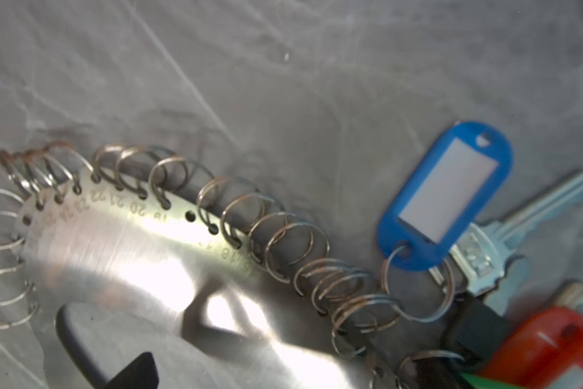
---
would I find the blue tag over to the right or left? Right
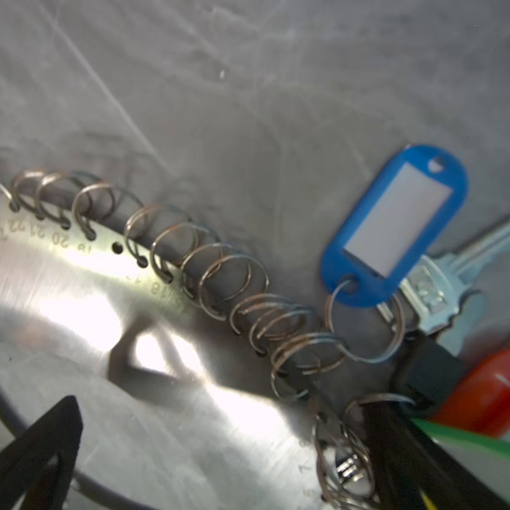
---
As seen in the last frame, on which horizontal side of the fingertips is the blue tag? Right
